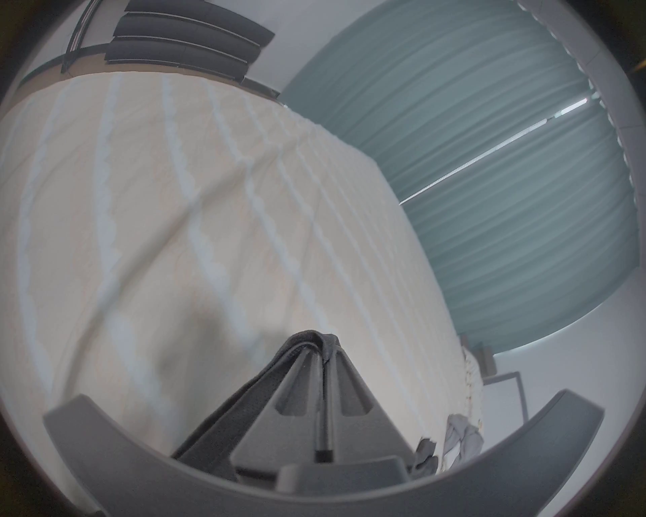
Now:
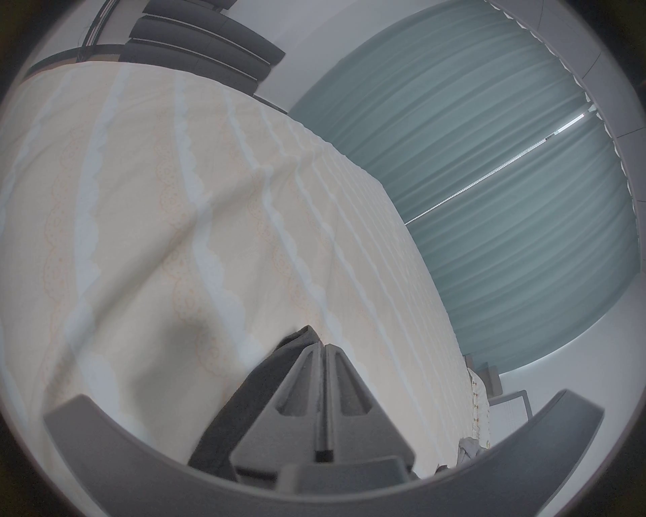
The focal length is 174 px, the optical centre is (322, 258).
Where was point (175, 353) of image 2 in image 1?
[177, 308]
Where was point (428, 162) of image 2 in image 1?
[426, 140]
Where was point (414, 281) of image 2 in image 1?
[403, 258]
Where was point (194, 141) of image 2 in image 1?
[184, 142]
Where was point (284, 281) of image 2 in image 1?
[262, 255]
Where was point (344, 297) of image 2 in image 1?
[320, 269]
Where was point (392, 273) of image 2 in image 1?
[377, 249]
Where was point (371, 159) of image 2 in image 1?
[368, 137]
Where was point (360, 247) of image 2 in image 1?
[342, 225]
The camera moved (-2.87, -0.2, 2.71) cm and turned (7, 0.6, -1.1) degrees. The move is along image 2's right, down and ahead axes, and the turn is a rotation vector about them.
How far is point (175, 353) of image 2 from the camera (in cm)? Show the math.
In image 1: (177, 308)
Lens distortion: too large to triangulate
Estimated depth ≈ 6.0 cm
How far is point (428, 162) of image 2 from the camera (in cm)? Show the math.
In image 1: (426, 140)
Lens distortion: too large to triangulate
Estimated depth ≈ 104.1 cm
